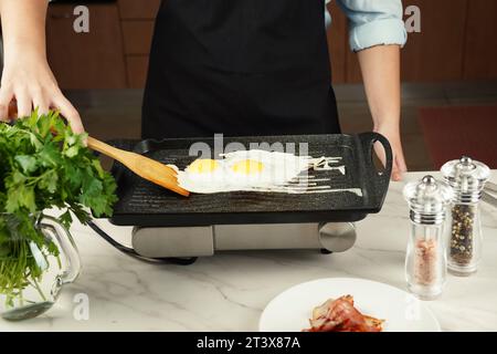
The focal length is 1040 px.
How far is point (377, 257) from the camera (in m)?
1.58
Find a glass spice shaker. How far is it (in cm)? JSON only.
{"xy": [426, 237], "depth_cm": 143.4}
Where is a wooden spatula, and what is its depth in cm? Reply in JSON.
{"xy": [141, 166], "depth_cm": 153.9}
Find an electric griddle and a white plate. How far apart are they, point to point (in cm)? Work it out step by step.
Electric griddle: at (252, 208), depth ~ 149.9 cm
White plate: at (365, 302), depth ~ 141.8 cm
Difference in the image plane ~ 19.9 cm
Depth difference = 149.9 - 141.8 = 8.1 cm
Straight-line distance = sqrt(difference in the image plane**2 + depth difference**2) = sqrt(19.9**2 + 8.1**2) = 21.5 cm
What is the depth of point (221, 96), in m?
2.07
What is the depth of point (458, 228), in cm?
150.1
